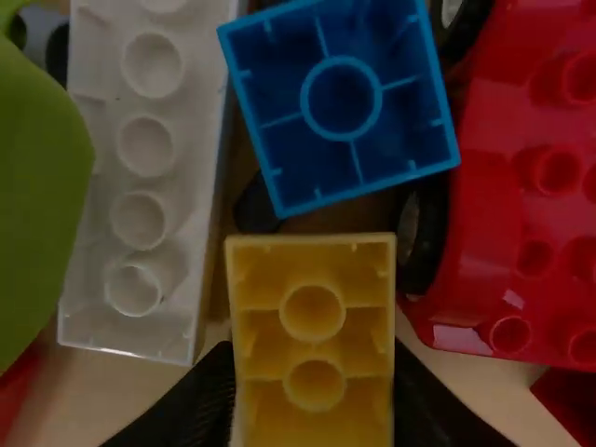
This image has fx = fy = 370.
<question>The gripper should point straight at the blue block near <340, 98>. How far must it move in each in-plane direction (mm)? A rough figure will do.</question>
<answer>right 6 and up 65</answer>
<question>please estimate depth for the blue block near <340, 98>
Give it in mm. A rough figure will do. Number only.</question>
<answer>65</answer>
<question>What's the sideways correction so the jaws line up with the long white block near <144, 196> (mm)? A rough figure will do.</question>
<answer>left 36</answer>
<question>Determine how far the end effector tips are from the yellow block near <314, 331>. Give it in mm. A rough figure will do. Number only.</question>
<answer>28</answer>
